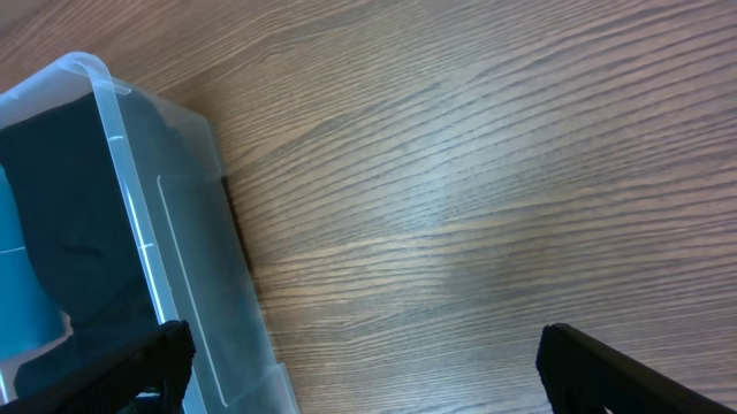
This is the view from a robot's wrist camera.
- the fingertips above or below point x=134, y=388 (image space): above
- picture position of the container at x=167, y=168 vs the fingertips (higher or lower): higher
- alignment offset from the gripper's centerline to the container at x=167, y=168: left: 16.7 cm / down: 3.0 cm
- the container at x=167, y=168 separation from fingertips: 28.1 cm
